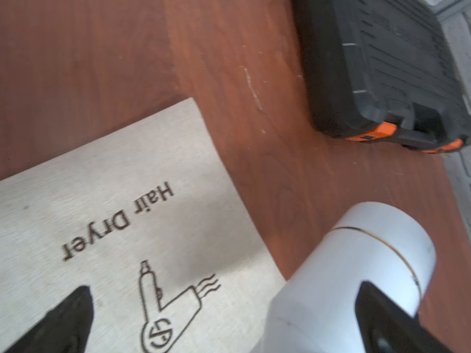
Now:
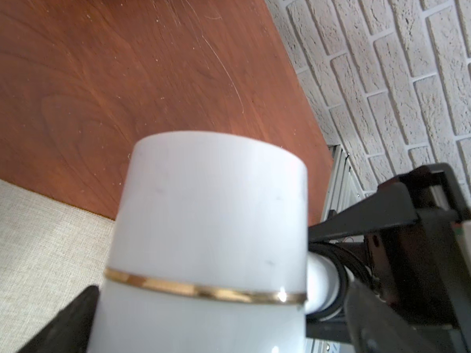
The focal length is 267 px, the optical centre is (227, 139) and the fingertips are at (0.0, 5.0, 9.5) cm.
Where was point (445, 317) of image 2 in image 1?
out of view
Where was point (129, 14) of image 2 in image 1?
[338, 153]
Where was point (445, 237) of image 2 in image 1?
out of view
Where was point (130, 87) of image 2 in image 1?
[327, 202]
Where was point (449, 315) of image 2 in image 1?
out of view
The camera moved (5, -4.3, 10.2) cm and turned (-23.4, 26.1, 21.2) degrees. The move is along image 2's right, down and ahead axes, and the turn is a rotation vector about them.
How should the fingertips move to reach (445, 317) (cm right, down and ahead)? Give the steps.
Same point in image 1: out of view, so can't triangulate
Depth ~ 13.4 cm
Right of the camera ~ 11.0 cm
Down from the camera ~ 8.4 cm
From the fingertips = (right, down, depth) - fingertips = (11.0, 8.4, 13.4) - (0.0, 5.0, 9.5) = (11.0, 3.4, 3.9) cm
Between the fingers? no
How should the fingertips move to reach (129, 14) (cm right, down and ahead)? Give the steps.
Same point in image 1: (338, 153)
Lens distortion: small
Corrected for the turn = (338, 153) rotated by (23.4, -26.1, -21.2) degrees = (192, 24)
Parallax in x = 192 - 129 = 63 px
Pixels from centre = 192 - 227 = -35 px
Depth = (focal length * move right - pixels from centre * move ahead) / parallax = (267 * 5 - (-35) * 10.2) / 63 = (1335 - (-357)) / 63 = 1692 / 63 = 26.9 cm
Right of the camera ~ -9.9 cm
Down from the camera ~ -11.9 cm
From the fingertips = (right, down, depth) - fingertips = (-9.9, -11.9, 26.9) - (0.0, 5.0, 9.5) = (-9.9, -16.9, 17.4) cm
Between the fingers? no
